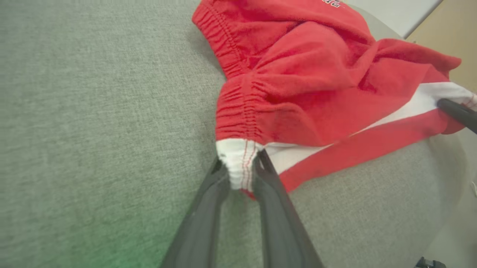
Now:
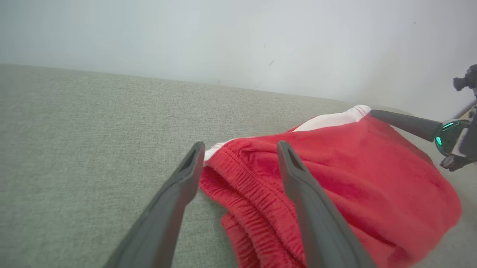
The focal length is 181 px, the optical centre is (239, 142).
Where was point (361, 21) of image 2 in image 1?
out of view
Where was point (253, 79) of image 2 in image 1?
out of view
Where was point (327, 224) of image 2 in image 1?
on the gripper
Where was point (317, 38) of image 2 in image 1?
out of view
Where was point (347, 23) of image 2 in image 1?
out of view
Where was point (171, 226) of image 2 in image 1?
on the gripper
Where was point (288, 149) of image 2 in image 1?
moved
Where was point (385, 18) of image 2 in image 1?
out of view
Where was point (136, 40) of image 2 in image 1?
out of view
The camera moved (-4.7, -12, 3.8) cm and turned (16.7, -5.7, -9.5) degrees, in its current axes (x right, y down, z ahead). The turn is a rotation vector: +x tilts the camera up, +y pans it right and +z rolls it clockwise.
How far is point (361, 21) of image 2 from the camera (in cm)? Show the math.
Same point in image 1: out of view, so can't triangulate
Depth by eye ≈ 43.8 cm
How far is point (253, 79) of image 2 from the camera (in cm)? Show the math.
Same point in image 1: out of view, so can't triangulate
Depth by eye ≈ 47.4 cm
